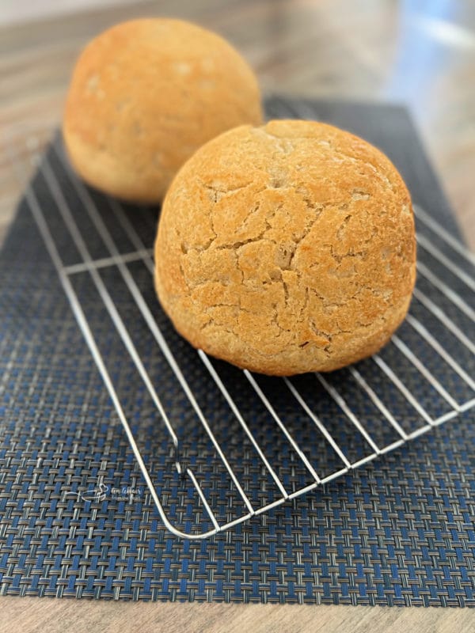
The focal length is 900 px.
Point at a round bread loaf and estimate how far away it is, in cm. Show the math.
Position in the image: (286, 248)
Edges: (155, 255), (414, 241)
Span in pixels = √((414 − 155)² + (255 − 241)²) = 259 px
True span ≈ 14.5 cm
Depth = focal length × true span ÷ span in pixels = 900 × 14.5 ÷ 259 = 50.4 cm
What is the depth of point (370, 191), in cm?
49.8
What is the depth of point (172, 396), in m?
0.56
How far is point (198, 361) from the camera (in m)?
0.57
